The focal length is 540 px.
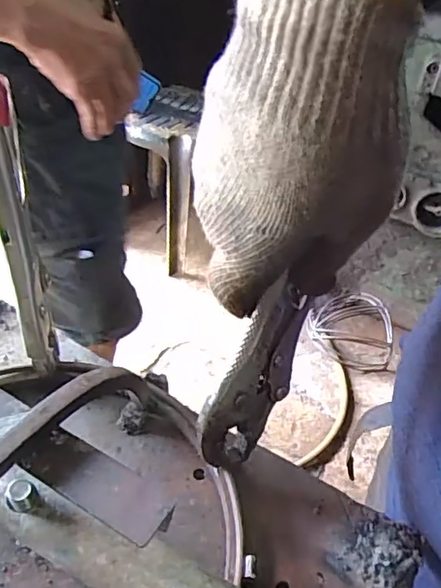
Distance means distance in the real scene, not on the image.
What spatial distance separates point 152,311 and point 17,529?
132.5 centimetres

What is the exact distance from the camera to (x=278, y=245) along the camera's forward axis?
209 millimetres

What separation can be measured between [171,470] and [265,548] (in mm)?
70

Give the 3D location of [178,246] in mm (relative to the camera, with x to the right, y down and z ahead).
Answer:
(-127, -142, 1644)

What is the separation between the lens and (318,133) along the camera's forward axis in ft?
0.609

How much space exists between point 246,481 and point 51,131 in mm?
510

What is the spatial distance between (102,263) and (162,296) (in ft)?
2.746

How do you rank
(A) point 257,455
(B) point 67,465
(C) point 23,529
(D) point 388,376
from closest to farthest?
(B) point 67,465 → (C) point 23,529 → (A) point 257,455 → (D) point 388,376

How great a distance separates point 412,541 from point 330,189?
21.7cm

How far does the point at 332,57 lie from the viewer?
0.577 feet

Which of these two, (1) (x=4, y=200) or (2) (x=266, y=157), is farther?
(1) (x=4, y=200)

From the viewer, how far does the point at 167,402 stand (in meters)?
0.345

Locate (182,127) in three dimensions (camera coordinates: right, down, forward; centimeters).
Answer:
(-10.1, -43.8, 144.1)

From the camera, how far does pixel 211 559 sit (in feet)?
0.967

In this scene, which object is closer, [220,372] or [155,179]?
[220,372]

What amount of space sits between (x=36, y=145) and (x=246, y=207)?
527 millimetres

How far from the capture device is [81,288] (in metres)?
0.785

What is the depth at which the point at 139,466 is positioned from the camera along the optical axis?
0.328 meters

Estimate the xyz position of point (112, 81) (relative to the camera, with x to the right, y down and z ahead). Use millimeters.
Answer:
(-118, -232, 598)

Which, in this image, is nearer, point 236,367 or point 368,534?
point 236,367

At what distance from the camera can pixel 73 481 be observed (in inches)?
8.66

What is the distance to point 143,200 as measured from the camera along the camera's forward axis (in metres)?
1.906

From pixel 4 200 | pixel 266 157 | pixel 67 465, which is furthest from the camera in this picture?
pixel 4 200
